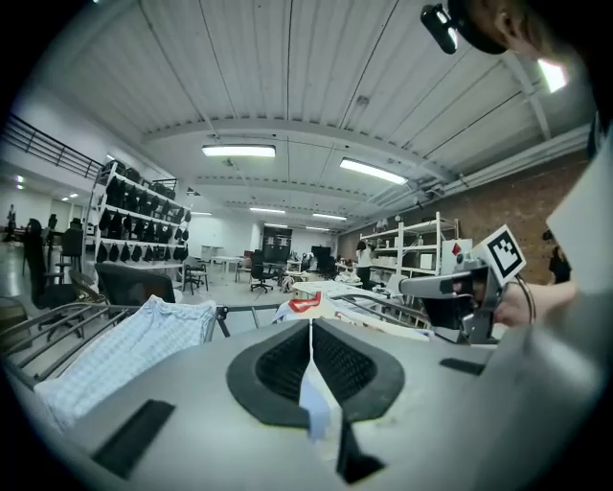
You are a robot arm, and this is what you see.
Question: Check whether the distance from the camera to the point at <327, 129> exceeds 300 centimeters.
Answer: No

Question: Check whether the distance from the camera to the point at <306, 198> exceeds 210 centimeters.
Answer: Yes

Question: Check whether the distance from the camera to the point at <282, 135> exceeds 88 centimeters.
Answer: Yes

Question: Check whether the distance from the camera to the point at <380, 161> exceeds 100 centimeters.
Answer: Yes

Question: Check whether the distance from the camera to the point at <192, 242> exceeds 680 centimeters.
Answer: No

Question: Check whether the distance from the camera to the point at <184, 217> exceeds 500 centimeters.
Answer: No

